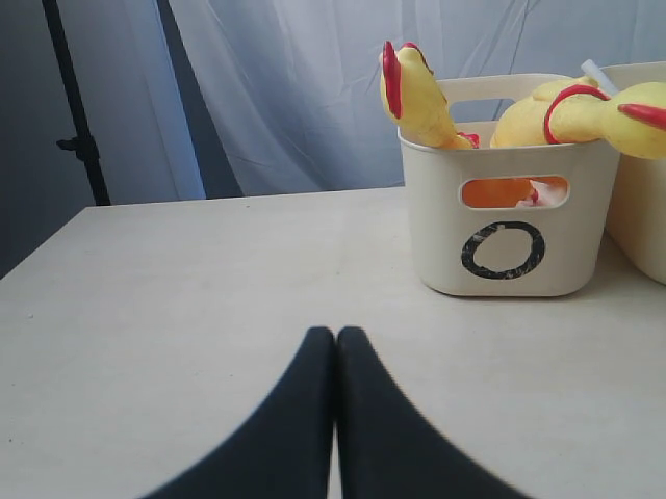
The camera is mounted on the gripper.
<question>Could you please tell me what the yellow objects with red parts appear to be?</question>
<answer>They appear to be toy chickens.</answer>
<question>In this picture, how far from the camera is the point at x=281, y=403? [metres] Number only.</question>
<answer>0.082</answer>
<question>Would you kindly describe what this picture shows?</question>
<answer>A pale tabletop holds cream-coloured bins, with yellow and red toys sticking out of the top, while a dark gripper points in from the bottom edge and a grey-blue sheet hangs behind.</answer>
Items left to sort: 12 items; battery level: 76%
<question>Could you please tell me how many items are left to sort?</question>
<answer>There are 12 items left to sort.</answer>
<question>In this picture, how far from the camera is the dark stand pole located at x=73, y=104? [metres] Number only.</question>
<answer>0.778</answer>
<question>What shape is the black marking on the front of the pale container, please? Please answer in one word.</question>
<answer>Circle</answer>
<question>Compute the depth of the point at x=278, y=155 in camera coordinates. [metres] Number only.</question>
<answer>0.953</answer>
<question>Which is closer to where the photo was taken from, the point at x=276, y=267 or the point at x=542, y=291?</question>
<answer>point at x=542, y=291</answer>
